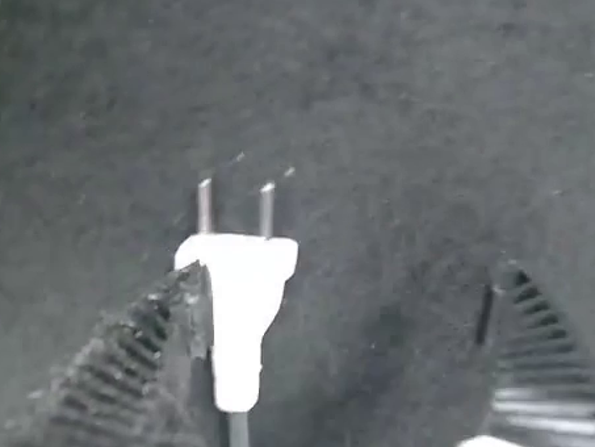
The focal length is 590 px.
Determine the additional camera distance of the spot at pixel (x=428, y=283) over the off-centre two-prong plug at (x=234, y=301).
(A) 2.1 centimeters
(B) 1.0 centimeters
A

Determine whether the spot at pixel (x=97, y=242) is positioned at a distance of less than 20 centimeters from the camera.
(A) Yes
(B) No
A

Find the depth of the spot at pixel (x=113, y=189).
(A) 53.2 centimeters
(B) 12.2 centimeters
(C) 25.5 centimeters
B

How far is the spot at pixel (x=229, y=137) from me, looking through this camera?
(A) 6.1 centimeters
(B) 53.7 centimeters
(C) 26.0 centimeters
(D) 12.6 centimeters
D

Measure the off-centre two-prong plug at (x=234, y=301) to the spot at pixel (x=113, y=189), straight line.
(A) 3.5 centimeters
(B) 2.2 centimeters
A

